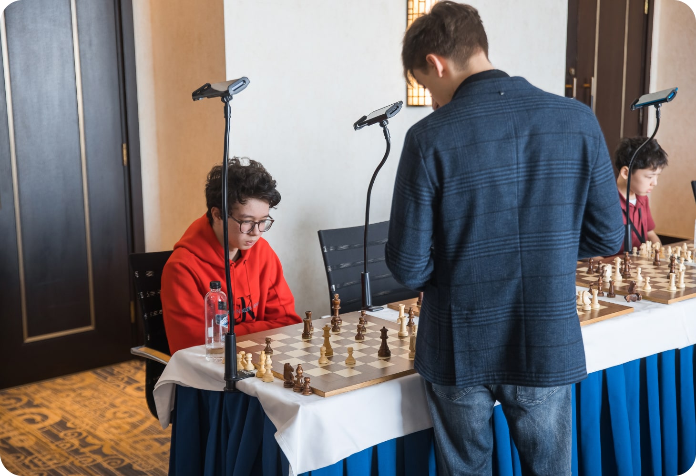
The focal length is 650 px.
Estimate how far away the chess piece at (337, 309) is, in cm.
200.0
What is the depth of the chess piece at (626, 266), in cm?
242.8
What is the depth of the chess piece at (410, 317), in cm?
183.9
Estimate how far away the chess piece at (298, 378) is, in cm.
141.4
